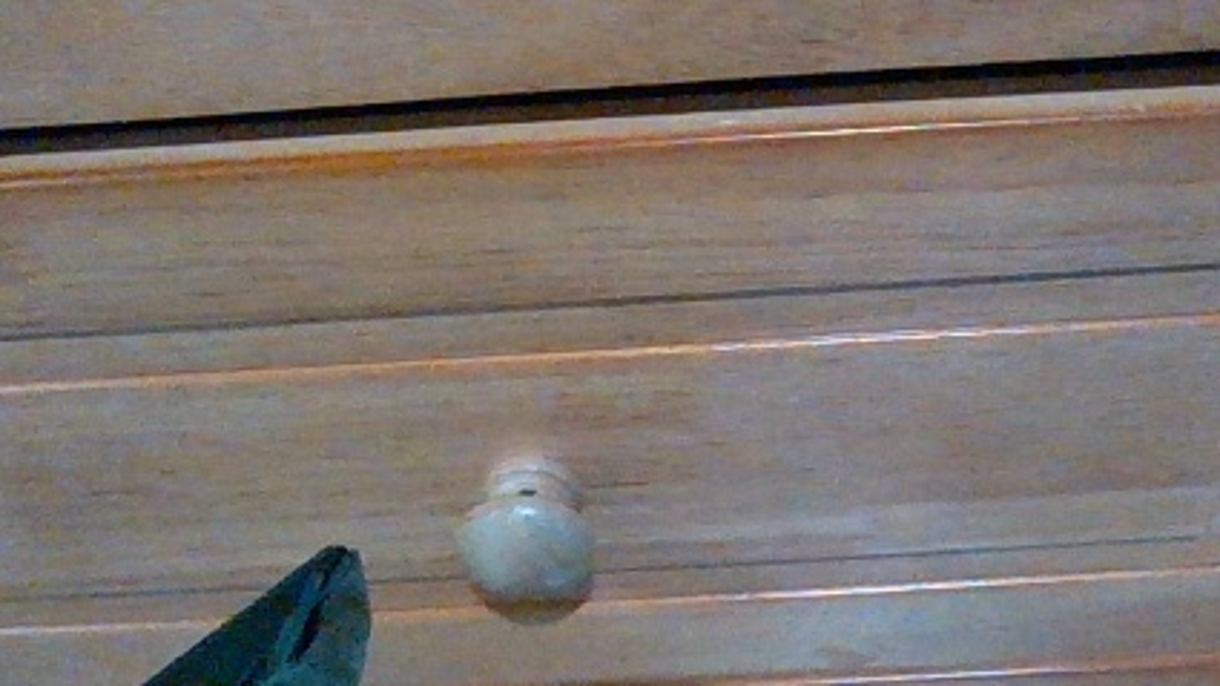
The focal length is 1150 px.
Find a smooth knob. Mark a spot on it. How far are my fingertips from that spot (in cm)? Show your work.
Where the fingertips would meet: at (817, 599), depth ≈ 10.2 cm
Smooth knob: at (523, 546), depth ≈ 19.7 cm
Ahead = object depth - fingertip depth = 19.7 - 10.2 = 9.5 cm
Right of the fingertips ≈ -4.2 cm
Down from the fingertips ≈ 1.1 cm
Straight-line distance = √(ahead² + right² + down²) = √(9.5² + (-4.2)² + 1.1²) = 10.4 cm
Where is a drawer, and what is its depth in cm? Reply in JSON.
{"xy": [948, 431], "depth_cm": 20.0}
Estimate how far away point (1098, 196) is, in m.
0.170
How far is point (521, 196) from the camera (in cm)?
16.9
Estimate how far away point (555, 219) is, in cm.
17.1
